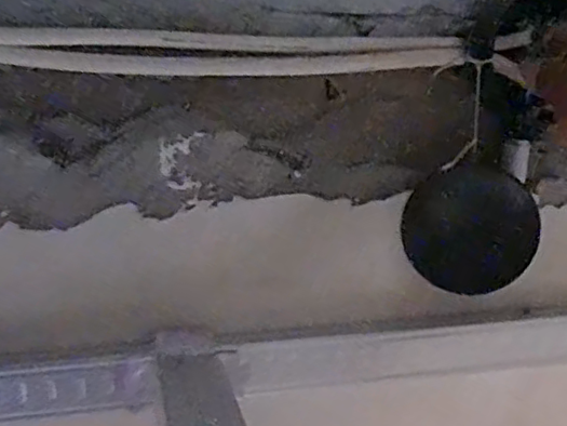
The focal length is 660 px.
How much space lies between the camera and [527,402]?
46.9cm

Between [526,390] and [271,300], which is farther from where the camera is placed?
[526,390]

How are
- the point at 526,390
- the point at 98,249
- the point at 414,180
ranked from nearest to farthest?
the point at 98,249
the point at 414,180
the point at 526,390

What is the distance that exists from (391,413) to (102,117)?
26.6 centimetres

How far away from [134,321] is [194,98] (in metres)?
0.133

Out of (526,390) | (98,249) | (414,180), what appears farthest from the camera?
(526,390)

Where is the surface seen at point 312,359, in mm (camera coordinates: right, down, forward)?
(18, 91, 411)

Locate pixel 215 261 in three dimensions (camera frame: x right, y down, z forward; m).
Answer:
(-0.040, 0.029, 0.391)

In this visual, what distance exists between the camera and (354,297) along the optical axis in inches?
16.40

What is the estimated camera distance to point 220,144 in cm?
38.8

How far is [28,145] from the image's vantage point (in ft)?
1.198

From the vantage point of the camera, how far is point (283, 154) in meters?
0.399

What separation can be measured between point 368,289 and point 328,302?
2.7 cm

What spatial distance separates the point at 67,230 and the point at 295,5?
0.189m

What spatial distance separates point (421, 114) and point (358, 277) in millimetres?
109

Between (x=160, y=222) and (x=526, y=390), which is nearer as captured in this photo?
(x=160, y=222)

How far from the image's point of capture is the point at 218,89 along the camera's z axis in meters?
0.388

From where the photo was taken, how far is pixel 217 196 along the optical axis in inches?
15.36

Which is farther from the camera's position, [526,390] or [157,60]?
[526,390]

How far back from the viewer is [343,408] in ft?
1.392

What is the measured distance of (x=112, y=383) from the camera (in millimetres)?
373

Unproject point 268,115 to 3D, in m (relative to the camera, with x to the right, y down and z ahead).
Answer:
(-0.009, -0.058, 0.396)

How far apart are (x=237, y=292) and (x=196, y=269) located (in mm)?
29
